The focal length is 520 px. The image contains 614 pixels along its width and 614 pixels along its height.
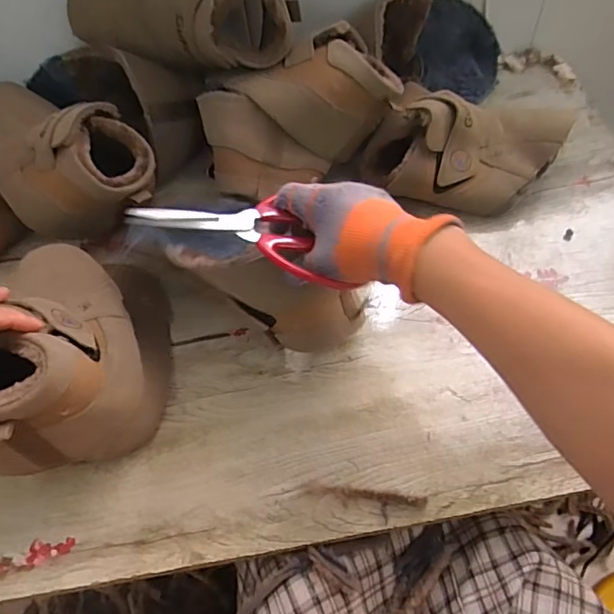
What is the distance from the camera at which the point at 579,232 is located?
1.936 ft

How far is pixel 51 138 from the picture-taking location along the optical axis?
0.555 m

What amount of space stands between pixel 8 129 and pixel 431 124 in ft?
1.662

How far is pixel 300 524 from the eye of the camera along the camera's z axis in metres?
0.440

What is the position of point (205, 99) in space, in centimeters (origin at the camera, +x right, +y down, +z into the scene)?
(-11.4, -23.3, 59.3)

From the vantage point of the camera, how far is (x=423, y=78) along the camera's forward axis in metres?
0.736

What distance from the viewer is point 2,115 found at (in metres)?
0.652

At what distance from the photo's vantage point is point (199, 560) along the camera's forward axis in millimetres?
431

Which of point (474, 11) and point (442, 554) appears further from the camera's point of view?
point (474, 11)

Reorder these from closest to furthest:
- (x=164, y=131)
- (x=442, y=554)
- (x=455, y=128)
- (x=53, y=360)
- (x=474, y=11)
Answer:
(x=53, y=360) < (x=442, y=554) < (x=455, y=128) < (x=164, y=131) < (x=474, y=11)

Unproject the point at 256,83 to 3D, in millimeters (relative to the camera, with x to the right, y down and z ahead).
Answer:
(-55, -242, 572)

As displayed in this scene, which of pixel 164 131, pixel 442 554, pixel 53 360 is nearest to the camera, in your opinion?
pixel 53 360

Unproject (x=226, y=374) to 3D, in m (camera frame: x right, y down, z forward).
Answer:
(-0.081, 0.068, 0.526)

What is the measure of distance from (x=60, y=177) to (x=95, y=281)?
128 mm

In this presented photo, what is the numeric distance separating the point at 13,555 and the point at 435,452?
0.374 m

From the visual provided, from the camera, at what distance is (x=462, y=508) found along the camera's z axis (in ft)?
1.446

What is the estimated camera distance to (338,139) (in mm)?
597

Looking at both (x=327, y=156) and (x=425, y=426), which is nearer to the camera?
(x=425, y=426)

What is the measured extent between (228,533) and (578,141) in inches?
24.46

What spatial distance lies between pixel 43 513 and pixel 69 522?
0.028 metres

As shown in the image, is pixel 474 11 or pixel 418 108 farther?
pixel 474 11

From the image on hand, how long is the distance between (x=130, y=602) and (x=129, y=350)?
417mm

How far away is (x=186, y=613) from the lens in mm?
668
